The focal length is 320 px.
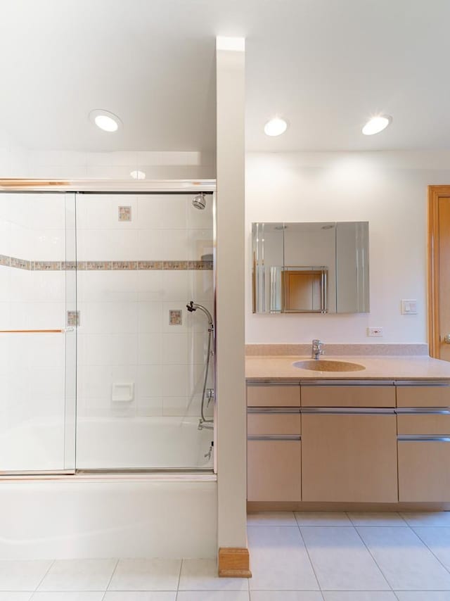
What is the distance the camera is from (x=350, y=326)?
249 centimetres

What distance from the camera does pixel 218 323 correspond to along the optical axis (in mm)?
1507

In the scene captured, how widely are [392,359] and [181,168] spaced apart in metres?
2.19

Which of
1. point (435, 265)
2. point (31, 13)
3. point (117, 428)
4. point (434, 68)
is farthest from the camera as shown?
point (435, 265)

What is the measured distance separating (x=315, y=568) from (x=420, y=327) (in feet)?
5.88

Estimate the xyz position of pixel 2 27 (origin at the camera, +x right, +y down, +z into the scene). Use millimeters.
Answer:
(-992, -1217, 1436)

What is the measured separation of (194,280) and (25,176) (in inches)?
62.8

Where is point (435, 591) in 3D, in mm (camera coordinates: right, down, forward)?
(898, 1240, 1374)

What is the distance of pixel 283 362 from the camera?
226cm

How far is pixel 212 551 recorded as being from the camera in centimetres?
154

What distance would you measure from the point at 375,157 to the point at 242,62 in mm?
1472

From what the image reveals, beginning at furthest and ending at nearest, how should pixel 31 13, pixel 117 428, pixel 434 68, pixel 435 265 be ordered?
pixel 435 265
pixel 117 428
pixel 434 68
pixel 31 13

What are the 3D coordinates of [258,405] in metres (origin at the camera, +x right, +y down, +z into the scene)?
(0.19, 0.61, 1.87)

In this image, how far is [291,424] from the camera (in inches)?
73.4

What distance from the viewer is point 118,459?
1830 millimetres

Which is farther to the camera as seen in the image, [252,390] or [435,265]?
[435,265]

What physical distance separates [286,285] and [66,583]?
208 centimetres

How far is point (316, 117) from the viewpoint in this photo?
2.09 metres

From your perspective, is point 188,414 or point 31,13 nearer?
point 31,13

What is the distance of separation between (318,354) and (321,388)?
0.52m

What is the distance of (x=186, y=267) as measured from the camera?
210 centimetres

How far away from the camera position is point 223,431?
149 cm
